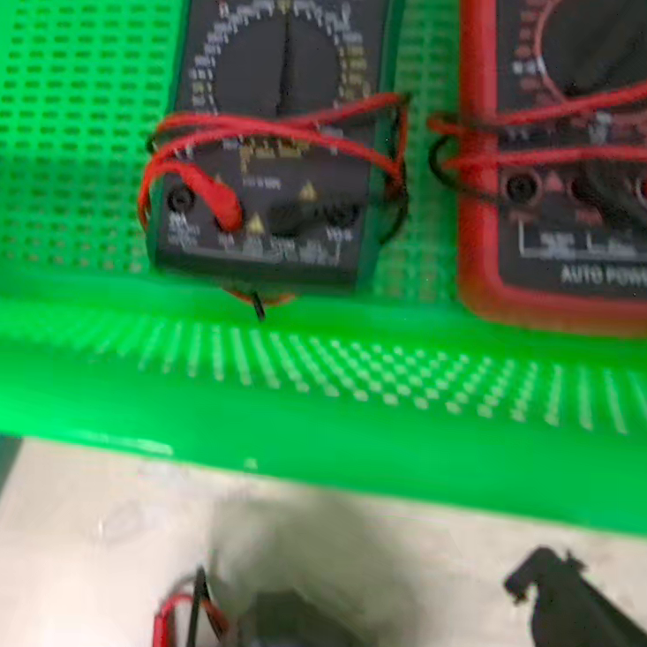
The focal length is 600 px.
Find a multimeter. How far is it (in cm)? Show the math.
Location: (271, 199)
Opposite edges: (177, 61), (391, 70)
Apparent size = sqrt((391 - 177)**2 + (70 - 61)**2) = 214 px
Actual size ~ 7.8 cm
Distance from the camera = focal length * actual size / apparent size = 600 * 7.8 / 214 = 21.9 cm
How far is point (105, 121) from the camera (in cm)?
26.2
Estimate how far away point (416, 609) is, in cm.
21.5
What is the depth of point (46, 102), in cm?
27.1
